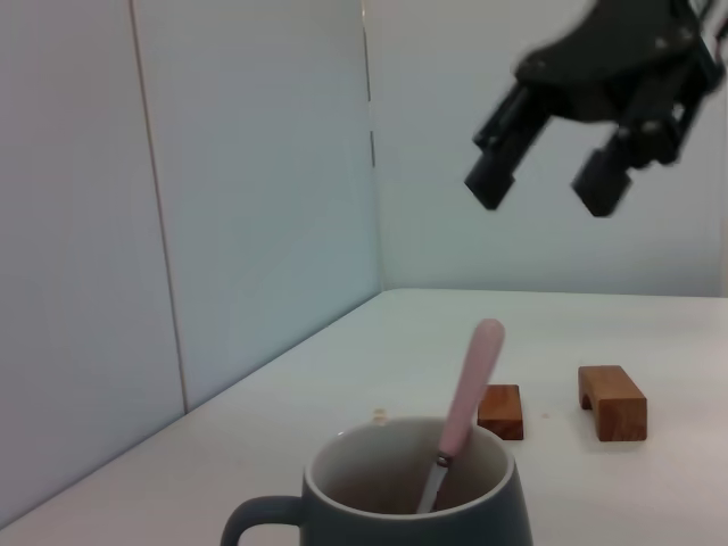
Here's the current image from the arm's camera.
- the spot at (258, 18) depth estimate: 64.1 centimetres
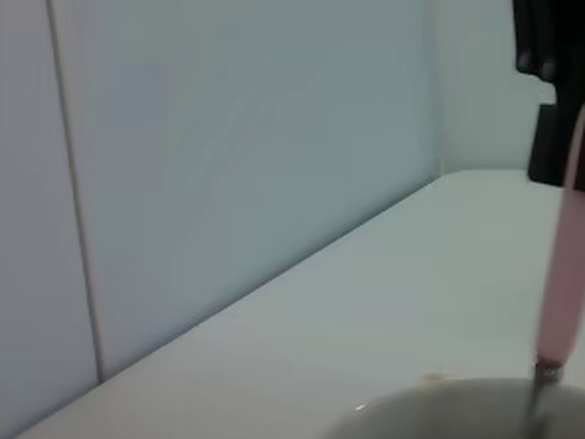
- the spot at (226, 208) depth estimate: 66.4 centimetres
